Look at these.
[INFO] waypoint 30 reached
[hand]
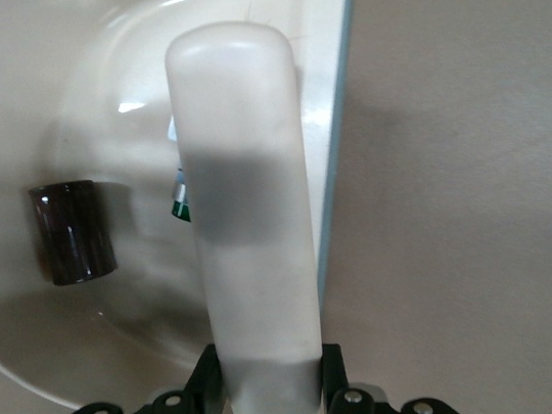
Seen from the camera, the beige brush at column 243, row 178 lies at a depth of 12.6 cm.
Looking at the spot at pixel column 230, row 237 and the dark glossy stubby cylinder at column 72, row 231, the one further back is the dark glossy stubby cylinder at column 72, row 231.
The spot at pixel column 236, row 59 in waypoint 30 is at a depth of 11.7 cm.
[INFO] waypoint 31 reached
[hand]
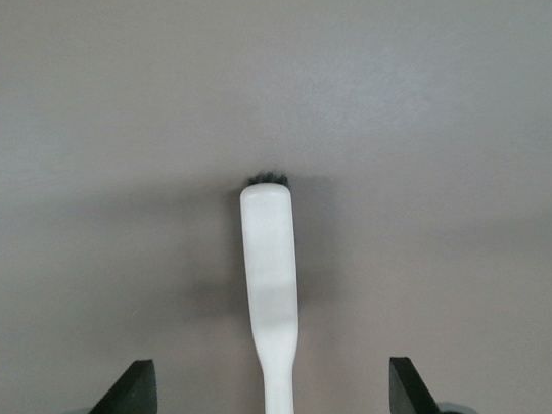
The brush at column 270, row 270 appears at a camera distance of 31.0 cm.
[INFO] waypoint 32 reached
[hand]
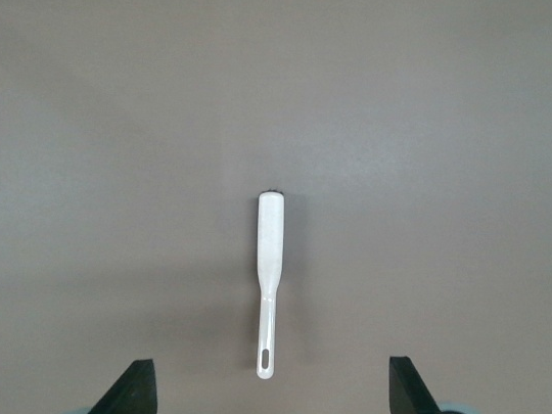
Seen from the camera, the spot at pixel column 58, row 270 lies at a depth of 66.5 cm.
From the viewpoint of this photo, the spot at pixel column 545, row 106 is 62.7 cm away.
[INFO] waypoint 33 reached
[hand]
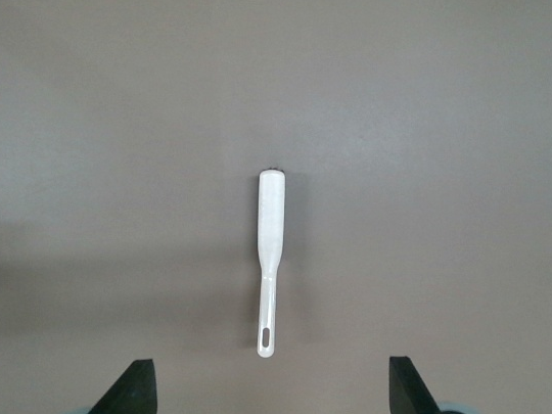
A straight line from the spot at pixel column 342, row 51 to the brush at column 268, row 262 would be 34.9 cm long.
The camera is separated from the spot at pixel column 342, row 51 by 62.2 cm.
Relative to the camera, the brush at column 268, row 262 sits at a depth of 61.6 cm.
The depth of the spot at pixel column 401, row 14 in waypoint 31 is 30.9 cm.
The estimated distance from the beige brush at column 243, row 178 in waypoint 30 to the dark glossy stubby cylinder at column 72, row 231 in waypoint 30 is 11.5 cm.
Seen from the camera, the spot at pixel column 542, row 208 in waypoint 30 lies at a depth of 17.9 cm.
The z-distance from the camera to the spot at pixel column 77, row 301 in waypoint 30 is 21.2 cm.
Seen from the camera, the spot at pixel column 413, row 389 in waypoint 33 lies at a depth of 11.9 cm.
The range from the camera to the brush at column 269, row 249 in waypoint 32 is 61.8 cm.
